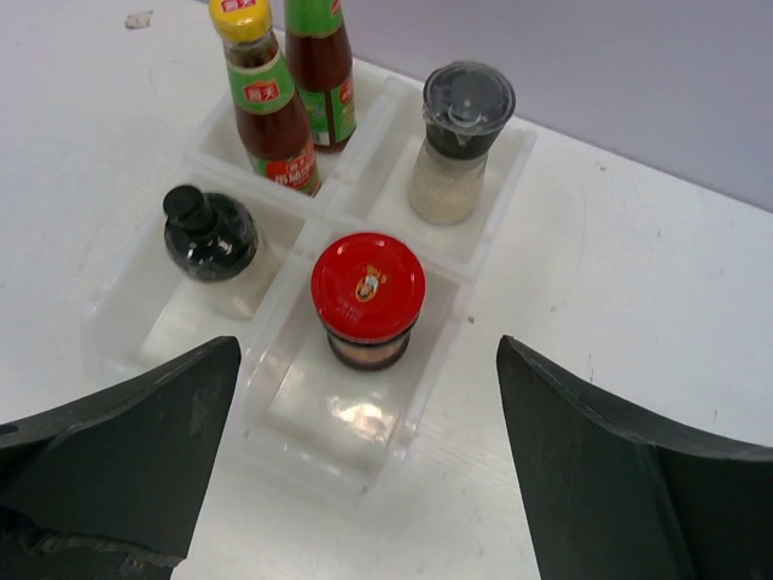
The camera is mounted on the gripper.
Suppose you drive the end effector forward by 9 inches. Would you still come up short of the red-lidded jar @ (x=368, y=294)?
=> Nope.
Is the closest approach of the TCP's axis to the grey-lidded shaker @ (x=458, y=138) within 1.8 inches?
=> Nope.
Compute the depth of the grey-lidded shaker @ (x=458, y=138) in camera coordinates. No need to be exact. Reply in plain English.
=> The camera is 12 inches from the grey-lidded shaker @ (x=458, y=138).
